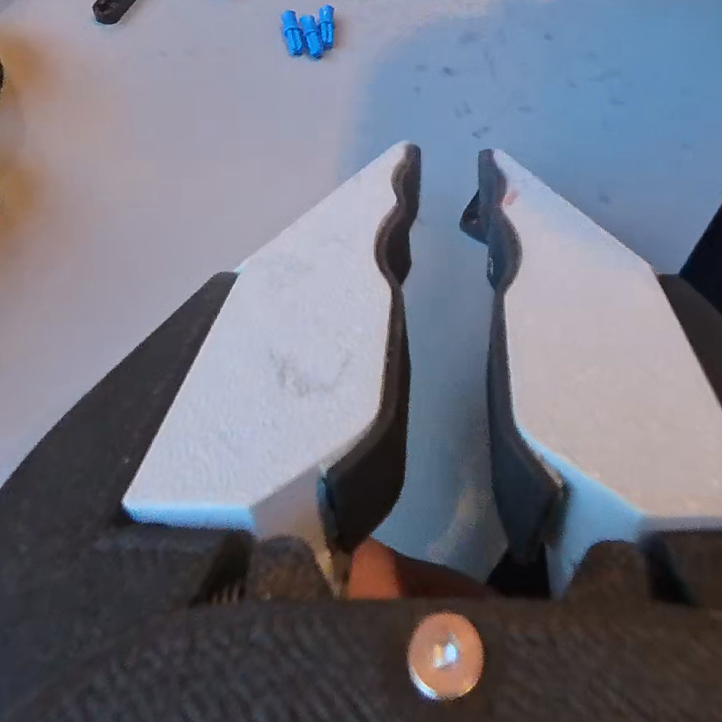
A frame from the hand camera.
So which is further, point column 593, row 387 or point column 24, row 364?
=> Point column 24, row 364.
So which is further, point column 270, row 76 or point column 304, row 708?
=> Point column 270, row 76.
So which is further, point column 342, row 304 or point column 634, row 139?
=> Point column 634, row 139.
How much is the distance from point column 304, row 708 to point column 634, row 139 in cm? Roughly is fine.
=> Best guess: 20 cm.
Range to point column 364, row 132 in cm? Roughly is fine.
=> I'd estimate 19 cm.
